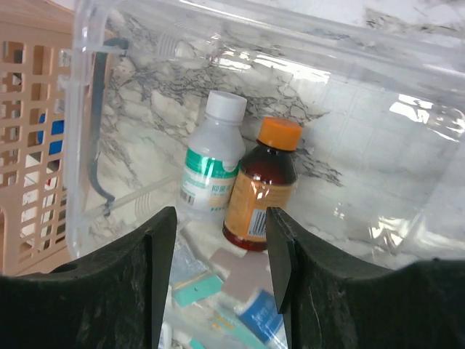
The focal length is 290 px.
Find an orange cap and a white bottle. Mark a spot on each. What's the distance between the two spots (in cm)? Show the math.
Orange cap: pixel (280, 134), depth: about 19.5 cm
White bottle: pixel (209, 156), depth: about 20.9 cm
Gap in the image plane: about 5.1 cm
Depth gap = 20.9 - 19.5 = 1.4 cm
Straight-line distance = sqrt(gap in the image plane^2 + depth gap^2) = sqrt(5.1^2 + 1.4^2) = 5.3 cm
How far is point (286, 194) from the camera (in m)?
0.20
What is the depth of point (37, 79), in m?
0.21
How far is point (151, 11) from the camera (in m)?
0.24
